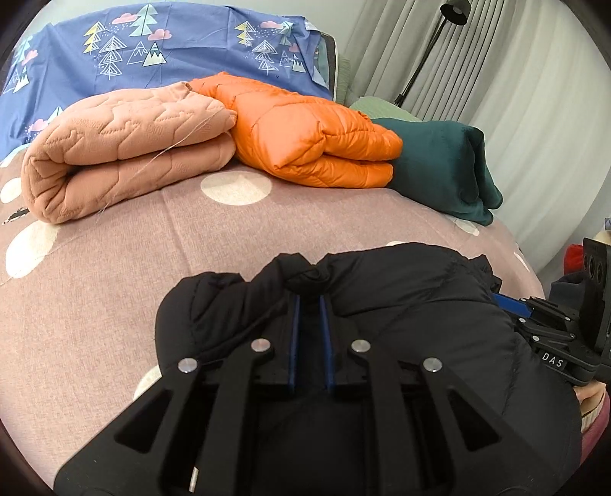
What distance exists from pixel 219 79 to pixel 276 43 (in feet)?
2.35

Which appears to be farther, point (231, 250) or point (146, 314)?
point (231, 250)

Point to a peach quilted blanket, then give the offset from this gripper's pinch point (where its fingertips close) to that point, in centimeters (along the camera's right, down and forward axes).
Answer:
(122, 145), offset (-14.4, -11.1, 0.1)

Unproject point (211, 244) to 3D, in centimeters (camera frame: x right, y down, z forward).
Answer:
(-6.4, 0.1, 15.0)

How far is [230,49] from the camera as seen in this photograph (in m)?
0.61

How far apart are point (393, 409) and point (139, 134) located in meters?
0.22

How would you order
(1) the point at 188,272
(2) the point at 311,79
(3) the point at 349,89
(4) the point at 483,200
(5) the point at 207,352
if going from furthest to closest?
(3) the point at 349,89
(2) the point at 311,79
(4) the point at 483,200
(1) the point at 188,272
(5) the point at 207,352

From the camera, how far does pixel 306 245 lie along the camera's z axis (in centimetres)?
17.2

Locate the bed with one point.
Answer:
(96, 305)

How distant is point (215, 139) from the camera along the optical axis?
206 millimetres

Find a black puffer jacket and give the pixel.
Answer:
(401, 305)

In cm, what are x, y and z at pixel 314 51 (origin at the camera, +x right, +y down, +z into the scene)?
(3.6, -86.5, 80.4)

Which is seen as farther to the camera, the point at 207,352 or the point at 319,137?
the point at 319,137

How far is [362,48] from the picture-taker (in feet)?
3.34

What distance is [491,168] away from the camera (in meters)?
0.75

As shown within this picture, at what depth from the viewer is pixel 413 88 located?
0.91 meters

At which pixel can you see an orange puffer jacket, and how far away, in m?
(306,137), 0.189 m

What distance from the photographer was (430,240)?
23.7 centimetres

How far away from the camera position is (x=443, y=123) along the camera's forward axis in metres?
0.28

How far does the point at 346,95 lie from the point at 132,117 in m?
1.28

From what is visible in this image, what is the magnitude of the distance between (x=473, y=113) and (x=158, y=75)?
1.26 m
